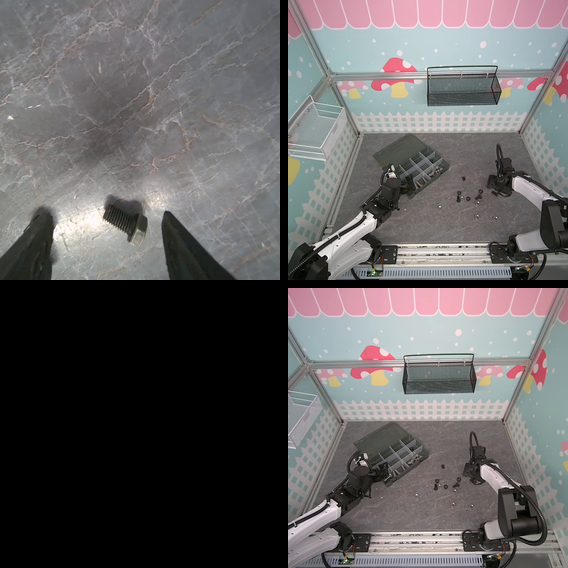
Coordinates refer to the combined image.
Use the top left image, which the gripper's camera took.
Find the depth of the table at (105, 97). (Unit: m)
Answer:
Approximately 0.126m
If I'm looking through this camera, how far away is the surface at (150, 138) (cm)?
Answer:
Approximately 13.7cm
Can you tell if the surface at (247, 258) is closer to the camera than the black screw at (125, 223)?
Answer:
No
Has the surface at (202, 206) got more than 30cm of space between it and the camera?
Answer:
No
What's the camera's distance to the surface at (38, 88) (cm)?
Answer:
Approximately 11.5cm
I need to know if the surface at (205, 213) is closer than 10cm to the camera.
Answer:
No
